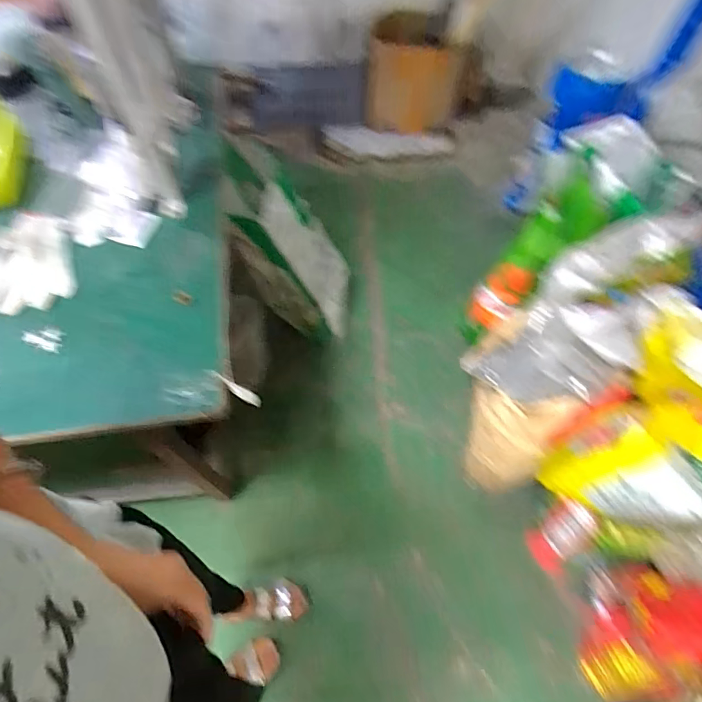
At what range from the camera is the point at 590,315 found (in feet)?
3.198

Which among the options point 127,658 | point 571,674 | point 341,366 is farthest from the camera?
point 341,366

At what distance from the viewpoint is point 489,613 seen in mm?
1097

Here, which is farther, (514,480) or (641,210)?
(514,480)

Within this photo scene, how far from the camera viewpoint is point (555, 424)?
3.469 ft

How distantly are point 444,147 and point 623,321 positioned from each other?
129.5 centimetres

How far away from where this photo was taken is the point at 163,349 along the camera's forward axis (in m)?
0.622

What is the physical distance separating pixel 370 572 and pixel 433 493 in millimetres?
291

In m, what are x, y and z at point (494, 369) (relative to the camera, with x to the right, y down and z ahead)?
(0.388, 0.054, 1.141)

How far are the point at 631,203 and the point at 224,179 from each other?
37.21 inches

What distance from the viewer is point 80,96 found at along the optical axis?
104.3 cm

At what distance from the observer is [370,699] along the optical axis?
1002 mm

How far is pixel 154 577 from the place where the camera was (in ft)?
1.004

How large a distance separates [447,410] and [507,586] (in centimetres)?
51.6

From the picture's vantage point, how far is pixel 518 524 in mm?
1169

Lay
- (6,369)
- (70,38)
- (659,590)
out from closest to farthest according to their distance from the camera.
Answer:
(6,369)
(659,590)
(70,38)

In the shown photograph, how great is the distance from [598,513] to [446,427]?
45.4cm

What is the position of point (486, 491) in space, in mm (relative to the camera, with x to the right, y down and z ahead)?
(395, 416, 1207)

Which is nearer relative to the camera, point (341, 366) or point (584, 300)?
point (584, 300)

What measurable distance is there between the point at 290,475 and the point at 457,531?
0.519 metres

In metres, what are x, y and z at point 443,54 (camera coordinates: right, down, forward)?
(0.437, -1.391, 2.116)

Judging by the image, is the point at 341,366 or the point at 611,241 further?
the point at 341,366

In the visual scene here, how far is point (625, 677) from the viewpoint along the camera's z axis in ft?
3.032
